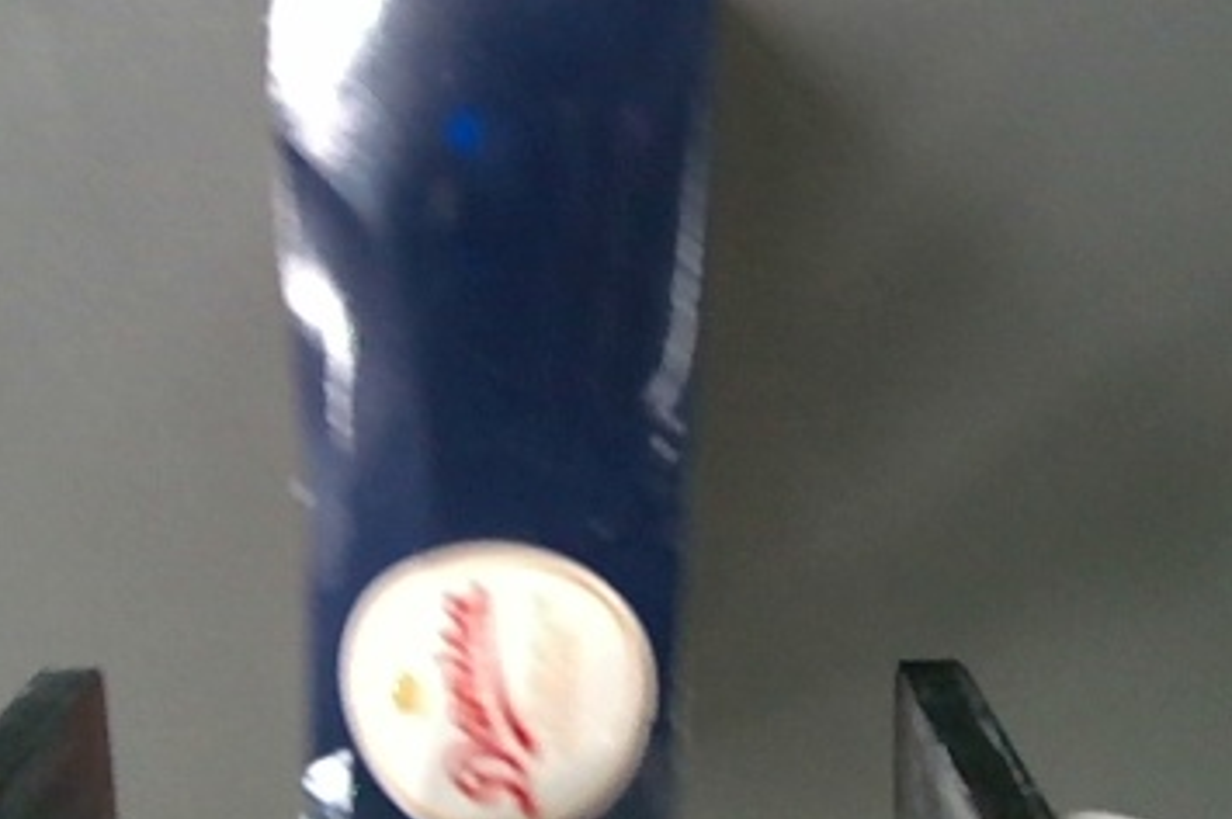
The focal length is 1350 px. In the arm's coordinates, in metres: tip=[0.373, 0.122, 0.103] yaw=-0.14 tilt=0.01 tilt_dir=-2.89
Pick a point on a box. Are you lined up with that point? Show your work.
Box: pixel (494, 421)
Spot straight below the gripper: (489, 664)
Gap right in the picture: about 0.002 m
Gap up in the picture: about 0.035 m
Picture right, in the arm's axes = (cos(yaw), sin(yaw)) = (cos(-0.14), sin(-0.14)) = (0.990, -0.140)
Picture up, in the arm's axes = (-sin(yaw), cos(yaw)) = (0.140, 0.990)
Move = gap right * picture right + gap up * picture up = 0.002 * (0.990, -0.140) + 0.035 * (0.140, 0.990) = (0.007, 0.034) m
New position = tip + move = (0.373, 0.122) + (0.007, 0.034) = (0.380, 0.156) m
Length of the move = sqrt(0.007^2 + 0.034^2) = 0.035 m
Lined up (within 0.02 m)? 0.035 >= 0.02, so no
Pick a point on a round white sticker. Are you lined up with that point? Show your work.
Round white sticker: pixel (494, 688)
Spot straight below the gripper: (489, 664)
Gap right in the picture: about 0.002 m
Gap up in the picture: about 0.006 m
Picture right, in the arm's axes = (cos(yaw), sin(yaw)) = (cos(-0.14), sin(-0.14)) = (0.990, -0.140)
Picture up, in the arm's axes = (-sin(yaw), cos(yaw)) = (0.140, 0.990)
Move = gap right * picture right + gap up * picture up = 0.002 * (0.990, -0.140) + 0.006 * (0.140, 0.990) = (0.003, 0.006) m
New position = tip + move = (0.373, 0.122) + (0.003, 0.006) = (0.376, 0.128) m
Length of the move = sqrt(0.003^2 + 0.006^2) = 0.007 m
Lined up (within 0.02 m)? 0.007 < 0.02, so yes
